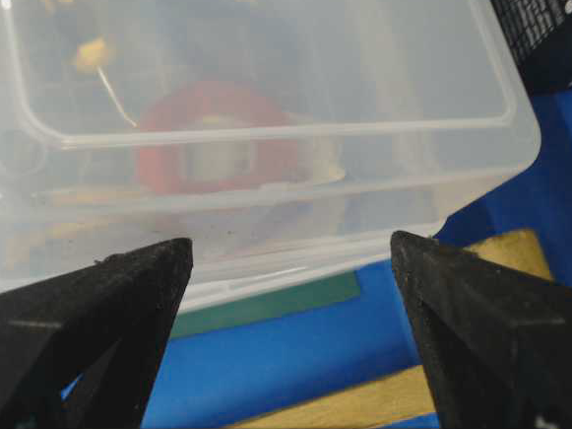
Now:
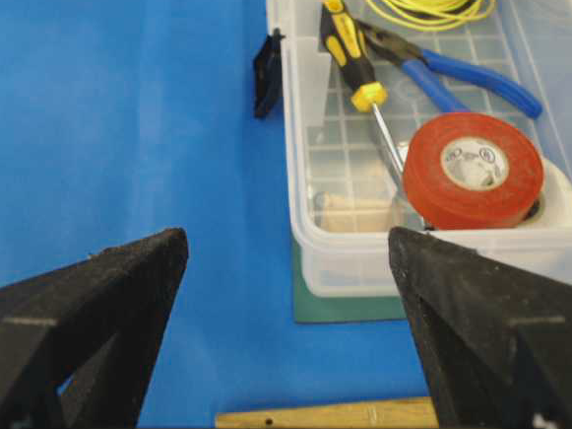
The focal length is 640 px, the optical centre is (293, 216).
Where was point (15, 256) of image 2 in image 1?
out of view
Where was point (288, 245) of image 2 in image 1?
hidden
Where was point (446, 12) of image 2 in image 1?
out of view
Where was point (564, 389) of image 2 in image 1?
on the gripper
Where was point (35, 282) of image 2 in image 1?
on the gripper
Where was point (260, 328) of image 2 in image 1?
hidden
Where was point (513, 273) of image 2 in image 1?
on the gripper
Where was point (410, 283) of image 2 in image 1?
on the gripper
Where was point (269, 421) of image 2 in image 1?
out of view
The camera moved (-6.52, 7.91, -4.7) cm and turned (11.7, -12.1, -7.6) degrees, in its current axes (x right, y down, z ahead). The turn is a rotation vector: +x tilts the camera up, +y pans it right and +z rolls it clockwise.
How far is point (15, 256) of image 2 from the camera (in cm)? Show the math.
Match in image 1: out of view, so can't triangulate
Estimated depth ≈ 36.5 cm
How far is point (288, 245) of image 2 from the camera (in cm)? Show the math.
Match in image 1: hidden, so can't triangulate
Estimated depth ≈ 37.0 cm
